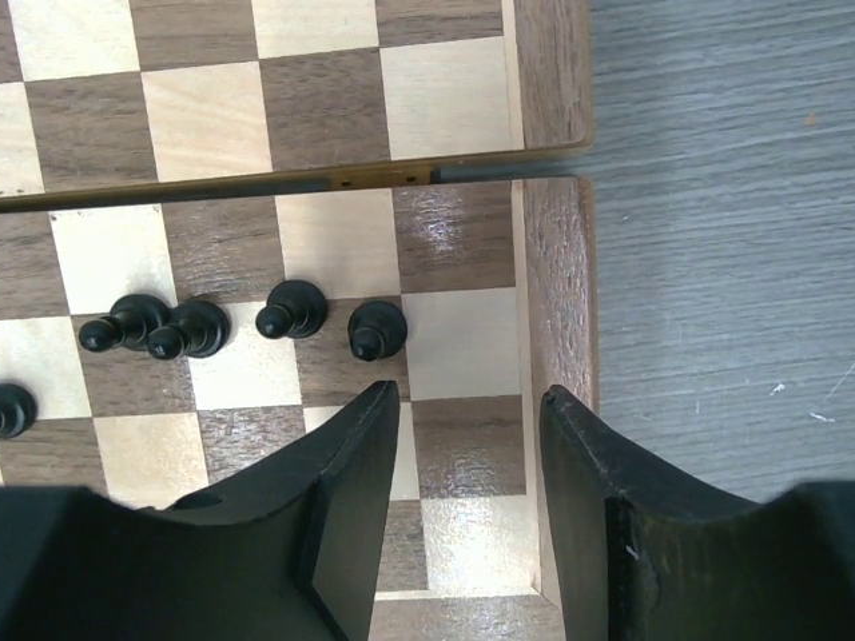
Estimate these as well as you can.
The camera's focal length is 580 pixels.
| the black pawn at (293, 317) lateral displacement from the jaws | left: 4.3 cm |
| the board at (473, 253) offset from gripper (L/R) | right: 0.2 cm |
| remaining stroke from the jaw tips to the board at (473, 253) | 3.0 cm |
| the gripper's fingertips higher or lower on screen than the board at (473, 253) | lower |
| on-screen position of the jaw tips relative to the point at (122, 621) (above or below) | above |
